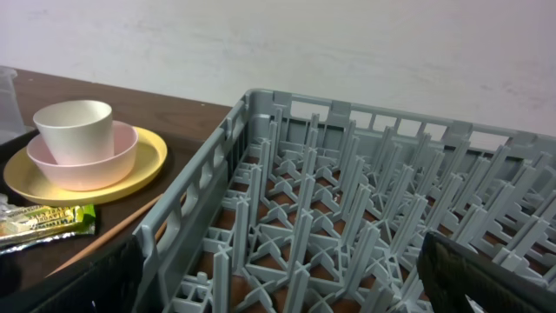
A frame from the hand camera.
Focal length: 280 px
**Is the pale pink bowl at pixel (x=89, y=176) sitting left or right of the fingertips?
[A] right [B] left**
[B]

**Is the white cup at pixel (x=88, y=135) less than 0.1 m from where the fingers end?
[A] Yes [B] No**
[B]

**how far do I still have to push forward to be even with the pale pink bowl at pixel (x=89, y=176)
[A] 0.211 m [B] 0.097 m**
[A]

